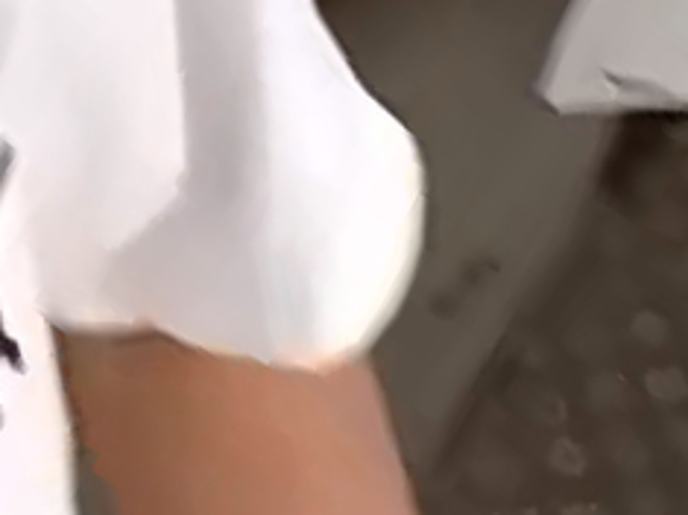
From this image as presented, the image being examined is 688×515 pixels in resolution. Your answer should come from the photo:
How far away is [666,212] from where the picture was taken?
0.929 m

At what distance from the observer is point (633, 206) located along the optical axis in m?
0.936

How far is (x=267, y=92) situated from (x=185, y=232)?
5.0 cm

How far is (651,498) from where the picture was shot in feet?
2.611

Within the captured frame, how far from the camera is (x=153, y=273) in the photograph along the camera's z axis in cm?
40.8

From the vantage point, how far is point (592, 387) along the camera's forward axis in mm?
843

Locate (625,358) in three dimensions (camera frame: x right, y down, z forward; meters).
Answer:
(0.138, 0.050, 0.852)

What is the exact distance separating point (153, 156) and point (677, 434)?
504mm

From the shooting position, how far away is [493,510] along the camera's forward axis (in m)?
0.783

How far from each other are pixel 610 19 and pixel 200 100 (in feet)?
2.227

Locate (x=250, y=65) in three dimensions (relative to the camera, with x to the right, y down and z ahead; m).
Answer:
(-0.019, -0.039, 0.353)

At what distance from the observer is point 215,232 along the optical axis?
387mm

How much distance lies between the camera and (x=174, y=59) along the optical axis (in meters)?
0.357

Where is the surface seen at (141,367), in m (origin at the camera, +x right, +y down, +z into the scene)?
(-0.051, 0.028, 0.453)

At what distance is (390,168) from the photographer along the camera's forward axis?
390 millimetres
